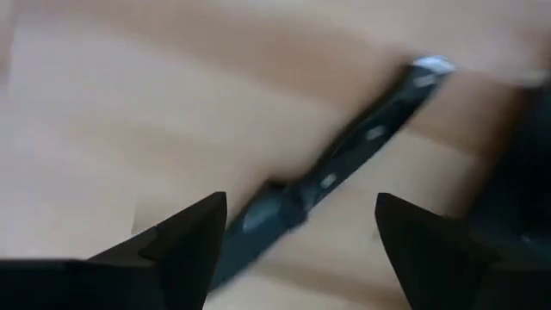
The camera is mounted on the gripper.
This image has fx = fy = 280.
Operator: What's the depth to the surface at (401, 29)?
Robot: 14.5 cm
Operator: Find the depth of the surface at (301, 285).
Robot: 20.3 cm
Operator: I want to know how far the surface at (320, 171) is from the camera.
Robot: 16.0 cm
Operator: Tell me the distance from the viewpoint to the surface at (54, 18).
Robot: 14.6 cm
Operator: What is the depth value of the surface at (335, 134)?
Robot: 16.4 cm
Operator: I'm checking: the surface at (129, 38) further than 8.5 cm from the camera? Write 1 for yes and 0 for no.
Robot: 1
